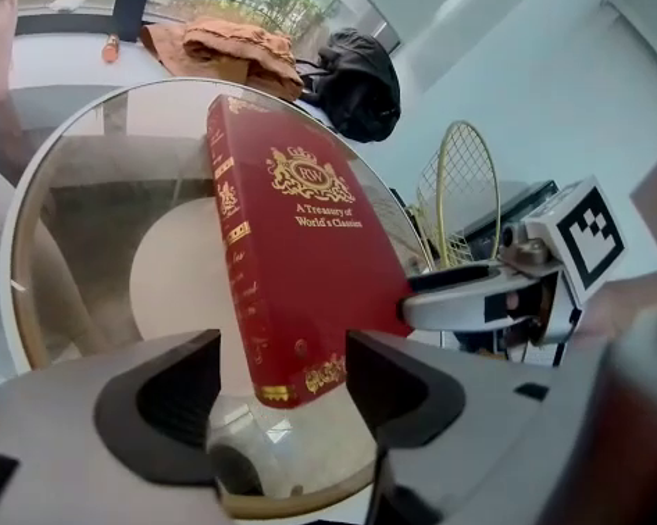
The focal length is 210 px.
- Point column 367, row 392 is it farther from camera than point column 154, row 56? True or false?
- False.
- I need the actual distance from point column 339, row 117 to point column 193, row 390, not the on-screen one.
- Approximately 766 mm.
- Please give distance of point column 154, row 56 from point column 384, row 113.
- Approximately 671 mm.
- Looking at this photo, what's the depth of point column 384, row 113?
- Approximately 598 mm.
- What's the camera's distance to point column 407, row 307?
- Approximately 188 mm.
